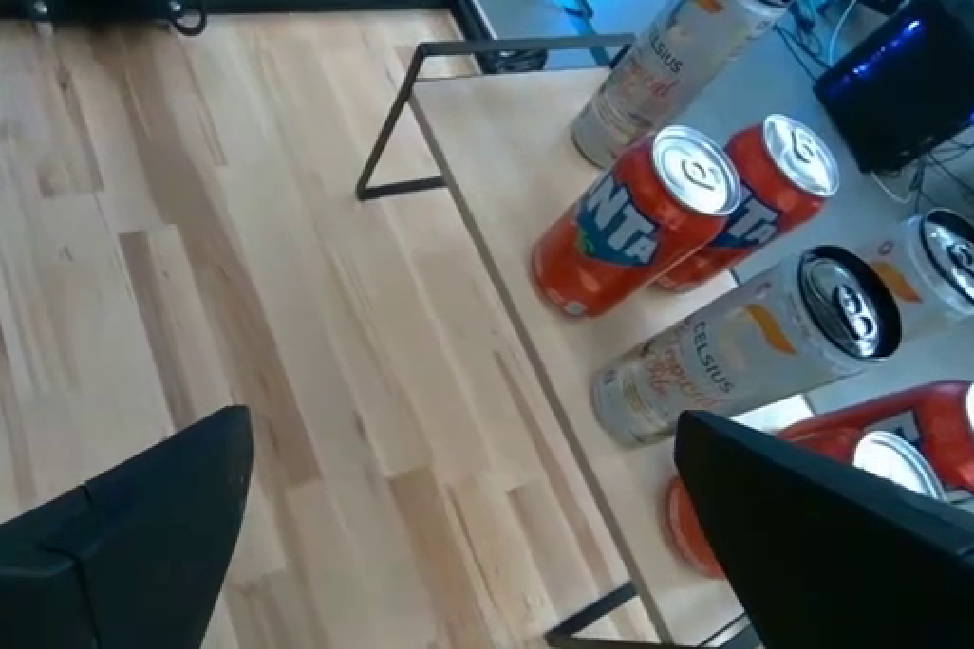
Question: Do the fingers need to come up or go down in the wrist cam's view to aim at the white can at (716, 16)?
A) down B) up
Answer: B

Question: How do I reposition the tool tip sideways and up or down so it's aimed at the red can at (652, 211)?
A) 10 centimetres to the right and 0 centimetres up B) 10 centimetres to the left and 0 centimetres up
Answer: A

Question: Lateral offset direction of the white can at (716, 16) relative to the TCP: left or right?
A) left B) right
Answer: B

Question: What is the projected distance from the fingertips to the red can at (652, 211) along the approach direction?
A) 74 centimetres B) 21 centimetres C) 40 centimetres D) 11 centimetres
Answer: B

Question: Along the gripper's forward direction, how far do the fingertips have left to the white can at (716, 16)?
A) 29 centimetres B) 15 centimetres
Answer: A

